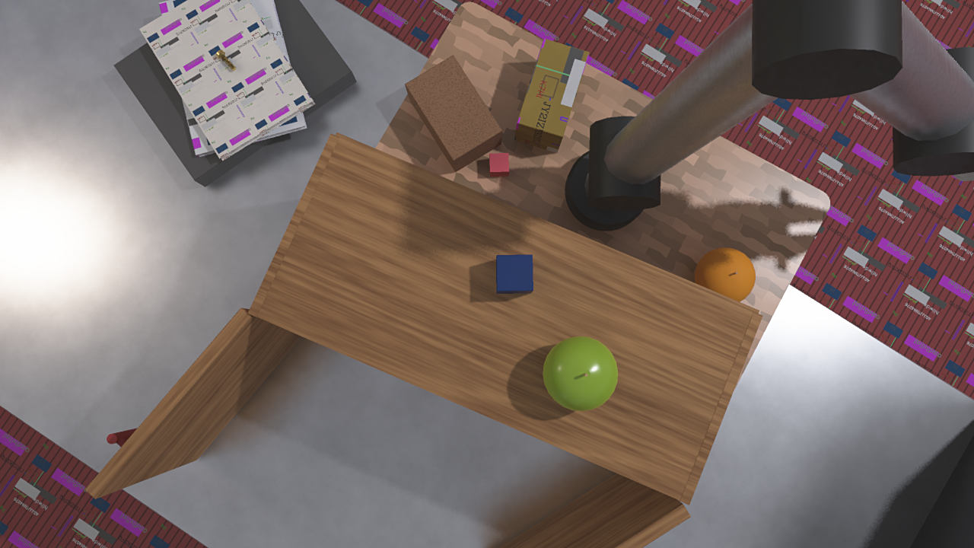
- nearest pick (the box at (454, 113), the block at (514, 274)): the block
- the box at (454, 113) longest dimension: 0.127 m
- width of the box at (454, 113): 0.079 m
